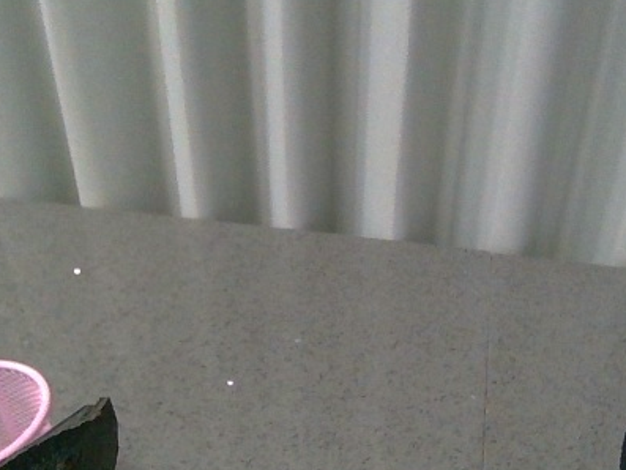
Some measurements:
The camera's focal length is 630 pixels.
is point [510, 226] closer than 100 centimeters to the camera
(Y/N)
Y.

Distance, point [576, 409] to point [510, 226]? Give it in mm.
Around 258 millimeters, point to point.

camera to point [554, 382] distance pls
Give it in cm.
Around 47.8 centimeters.

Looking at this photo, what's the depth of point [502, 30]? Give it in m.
Depth: 0.609 meters.

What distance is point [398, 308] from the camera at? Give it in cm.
Roughly 57.9 centimeters.

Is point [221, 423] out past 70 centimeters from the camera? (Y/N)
N.

